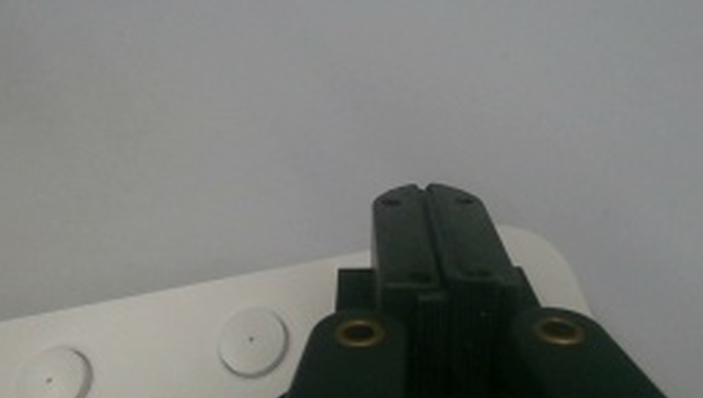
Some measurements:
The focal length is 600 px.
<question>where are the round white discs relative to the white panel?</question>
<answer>The round white discs are on the white panel.</answer>
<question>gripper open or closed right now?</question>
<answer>Closed, or very nearly.</answer>
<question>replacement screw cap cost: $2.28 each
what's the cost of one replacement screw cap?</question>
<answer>A replacement screw cap costs $2.28.</answer>
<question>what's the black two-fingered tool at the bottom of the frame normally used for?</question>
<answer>It's a gripper, used for grasping and holding objects.</answer>
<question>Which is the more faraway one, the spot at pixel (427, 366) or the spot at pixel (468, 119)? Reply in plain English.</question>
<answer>I'd go with the spot at pixel (468, 119).</answer>
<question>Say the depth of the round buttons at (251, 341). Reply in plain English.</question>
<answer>0.128 metres or so.</answer>
